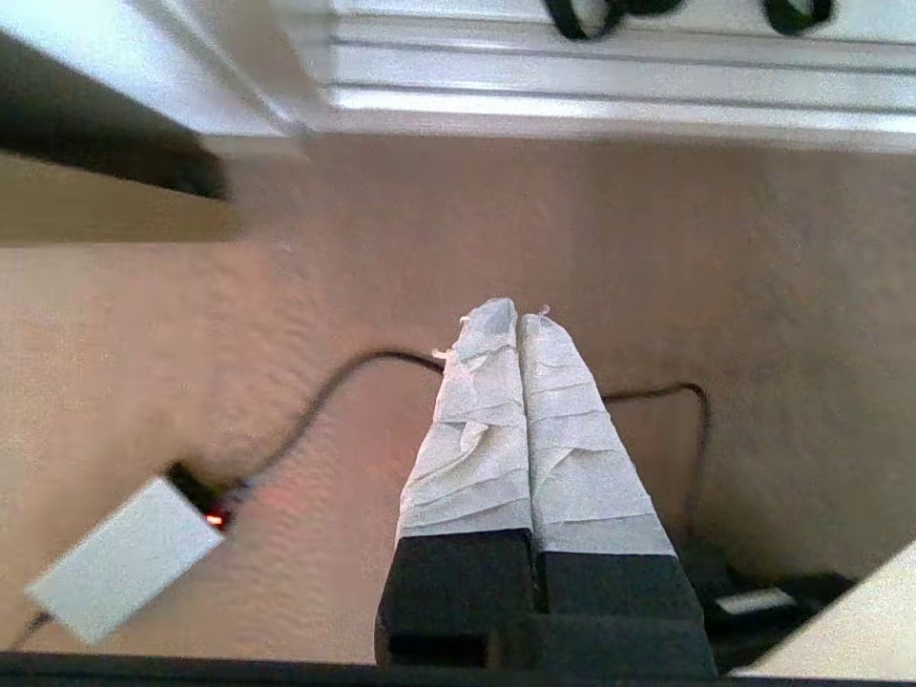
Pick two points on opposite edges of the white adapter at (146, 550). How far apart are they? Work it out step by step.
Real size ≈ 10.5 cm
Edges: (114, 512), (172, 582)
Apparent size = √((172 - 114)² + (582 - 512)²) = 91 px
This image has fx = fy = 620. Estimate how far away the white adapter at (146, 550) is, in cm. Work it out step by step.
Depth = focal length × real size / apparent size = 620 × 10.5 / 91 = 71.5 cm
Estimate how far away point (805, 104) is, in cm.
67.8
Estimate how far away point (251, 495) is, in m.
0.769
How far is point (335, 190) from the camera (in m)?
0.718
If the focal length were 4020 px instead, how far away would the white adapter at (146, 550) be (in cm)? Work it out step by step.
Depth = focal length × real size / apparent size = 4020 × 10.5 / 91 = 463.8 cm
